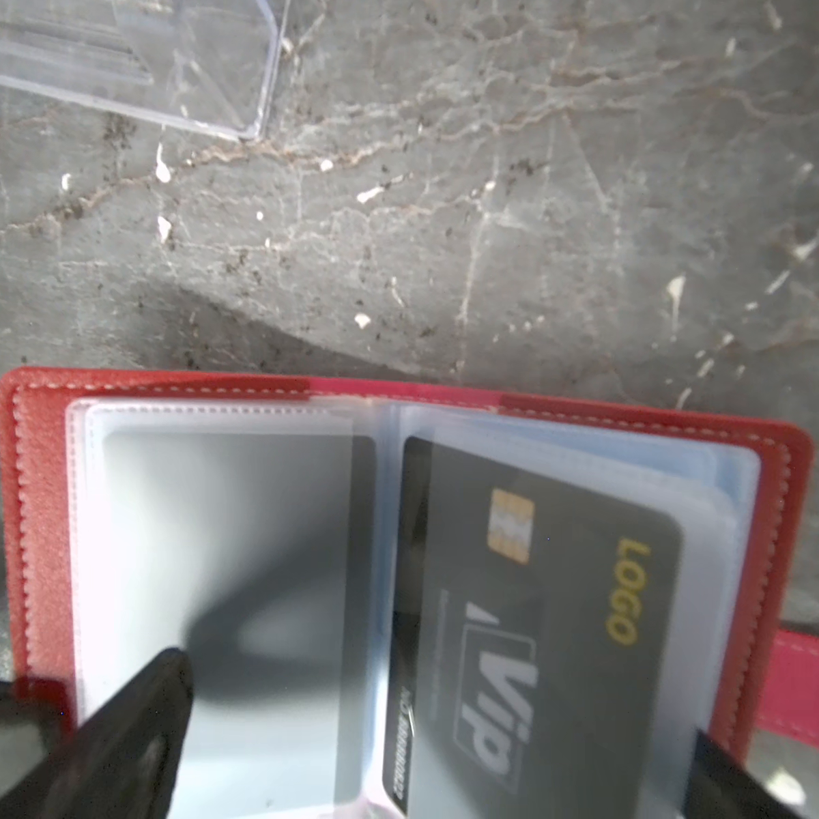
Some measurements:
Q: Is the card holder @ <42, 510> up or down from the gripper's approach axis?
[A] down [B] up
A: B
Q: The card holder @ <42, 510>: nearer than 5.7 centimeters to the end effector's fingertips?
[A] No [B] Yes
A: A
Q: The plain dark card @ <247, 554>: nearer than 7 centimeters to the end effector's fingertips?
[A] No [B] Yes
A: B
